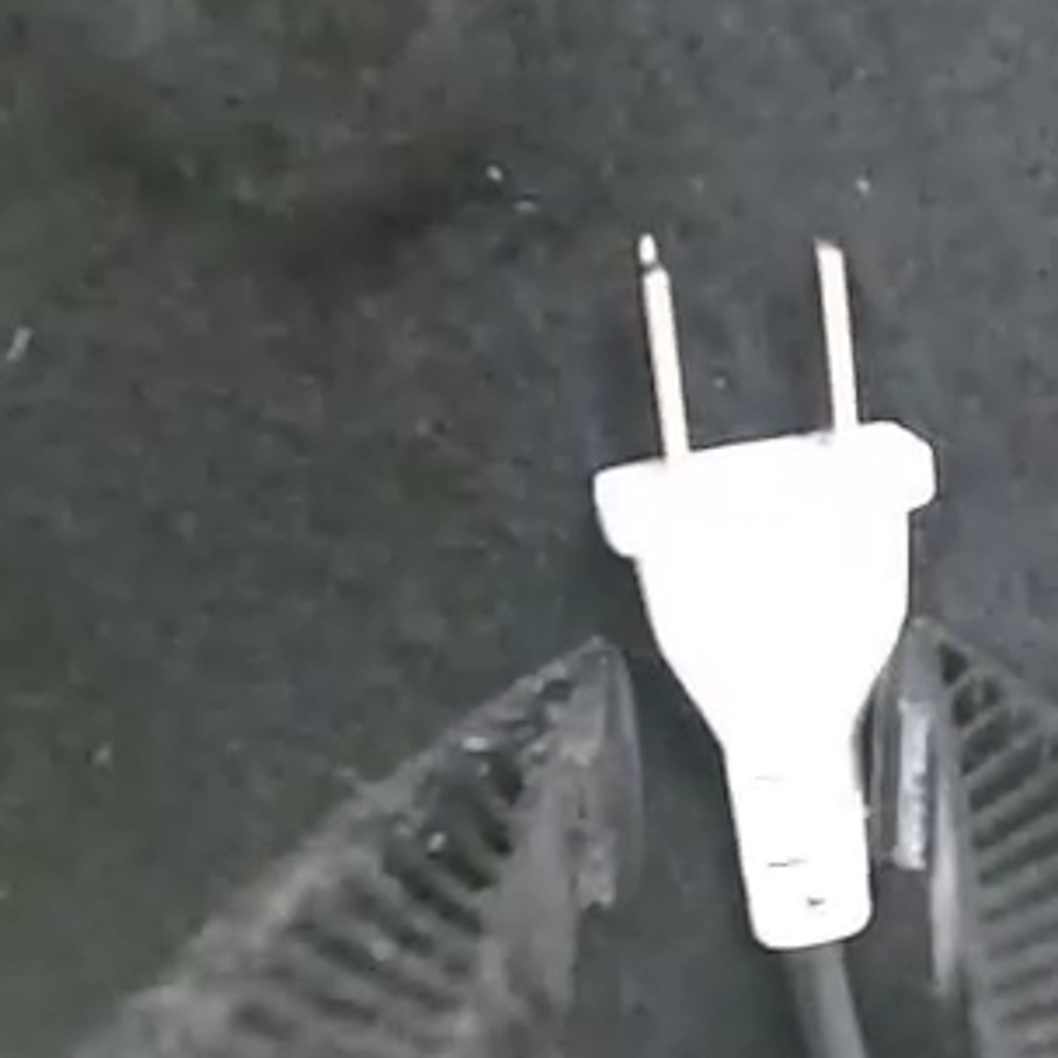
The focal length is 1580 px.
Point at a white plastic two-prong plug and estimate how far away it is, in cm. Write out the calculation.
Location: (767, 544)
Endpoints: (639, 571), (907, 612)
Size in the image = √((907 − 639)² + (612 − 571)²) = 271 px
True size ≈ 2.0 cm
Distance = focal length × true size / size in the image = 1580 × 2.0 / 271 = 11.7 cm
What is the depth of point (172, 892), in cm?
12.4
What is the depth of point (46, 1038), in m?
0.125
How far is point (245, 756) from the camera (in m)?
0.123
